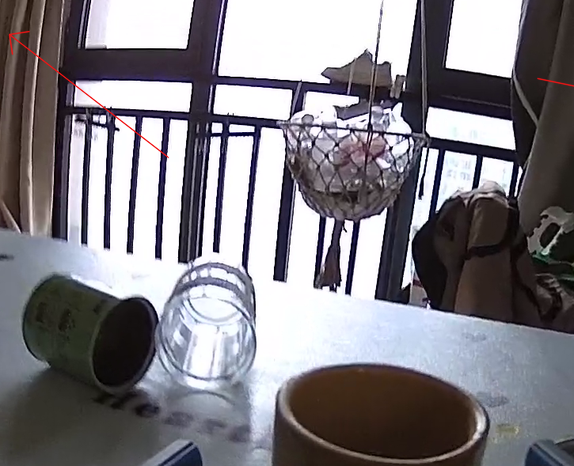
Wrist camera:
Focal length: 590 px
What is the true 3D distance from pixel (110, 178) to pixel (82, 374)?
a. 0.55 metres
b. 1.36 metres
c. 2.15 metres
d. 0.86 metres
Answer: c. 2.15 metres
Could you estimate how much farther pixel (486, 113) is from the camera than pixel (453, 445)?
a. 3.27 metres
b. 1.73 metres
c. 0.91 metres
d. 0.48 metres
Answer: b. 1.73 metres
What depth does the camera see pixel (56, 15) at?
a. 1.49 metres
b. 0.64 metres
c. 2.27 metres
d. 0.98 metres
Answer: c. 2.27 metres
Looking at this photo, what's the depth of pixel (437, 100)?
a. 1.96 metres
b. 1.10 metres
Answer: a. 1.96 metres
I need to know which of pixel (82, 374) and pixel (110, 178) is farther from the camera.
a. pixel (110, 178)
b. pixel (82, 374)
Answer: a. pixel (110, 178)
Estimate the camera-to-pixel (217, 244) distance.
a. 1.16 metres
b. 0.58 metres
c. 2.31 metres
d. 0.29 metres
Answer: c. 2.31 metres
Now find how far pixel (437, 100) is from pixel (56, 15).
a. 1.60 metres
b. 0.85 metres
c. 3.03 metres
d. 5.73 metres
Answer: a. 1.60 metres
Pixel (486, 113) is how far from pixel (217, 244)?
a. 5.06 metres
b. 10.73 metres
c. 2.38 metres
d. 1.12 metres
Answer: d. 1.12 metres
